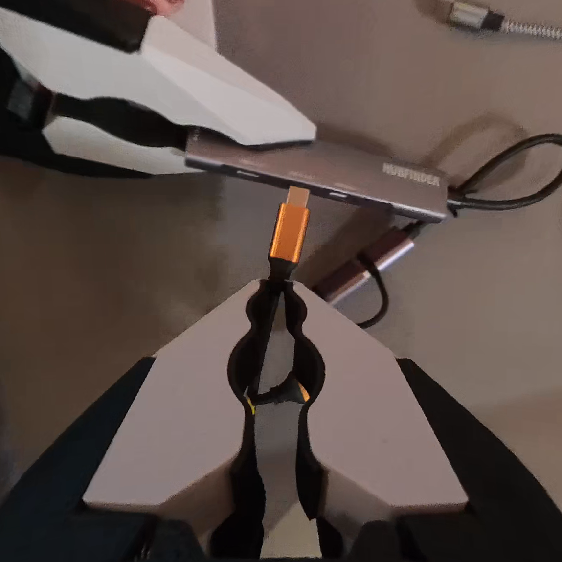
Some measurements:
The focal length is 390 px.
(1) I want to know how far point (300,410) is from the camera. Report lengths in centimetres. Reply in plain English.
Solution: 18.7 cm, roughly.
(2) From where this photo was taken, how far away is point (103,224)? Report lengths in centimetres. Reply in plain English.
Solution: It's about 20.8 cm away.
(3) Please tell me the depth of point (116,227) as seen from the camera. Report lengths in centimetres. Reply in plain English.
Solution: Point (116,227) sits about 20.7 cm away.
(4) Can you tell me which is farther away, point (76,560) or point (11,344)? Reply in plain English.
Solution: I'd go with point (11,344).
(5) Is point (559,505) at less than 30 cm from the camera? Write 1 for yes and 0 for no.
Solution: 1
